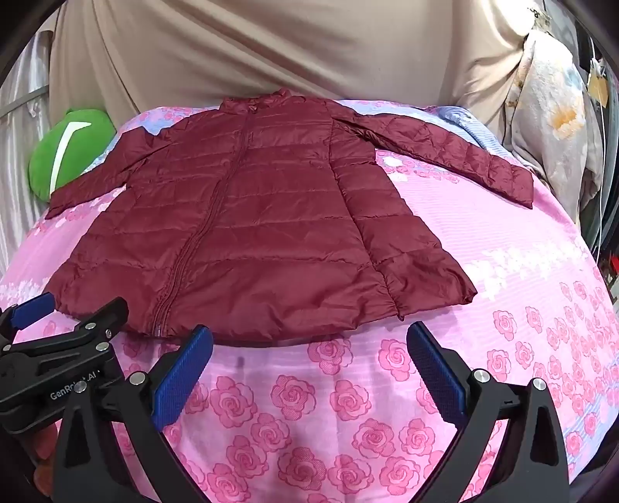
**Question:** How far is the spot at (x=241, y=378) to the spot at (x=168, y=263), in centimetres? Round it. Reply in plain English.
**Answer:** The vector from the spot at (x=241, y=378) to the spot at (x=168, y=263) has a length of 13 centimetres.

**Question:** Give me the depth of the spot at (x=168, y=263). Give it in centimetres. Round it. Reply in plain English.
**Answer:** In this image, the depth of the spot at (x=168, y=263) is roughly 20 centimetres.

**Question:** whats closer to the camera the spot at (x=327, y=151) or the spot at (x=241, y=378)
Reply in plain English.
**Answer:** Of the spot at (x=327, y=151) and the spot at (x=241, y=378), the one in front from the camera's view is the spot at (x=241, y=378).

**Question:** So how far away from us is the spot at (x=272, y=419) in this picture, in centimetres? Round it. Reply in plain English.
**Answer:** The camera is separated from the spot at (x=272, y=419) by 14 centimetres.

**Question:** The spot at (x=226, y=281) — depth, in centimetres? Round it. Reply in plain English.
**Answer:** The spot at (x=226, y=281) lies at roughly 18 centimetres from the camera.

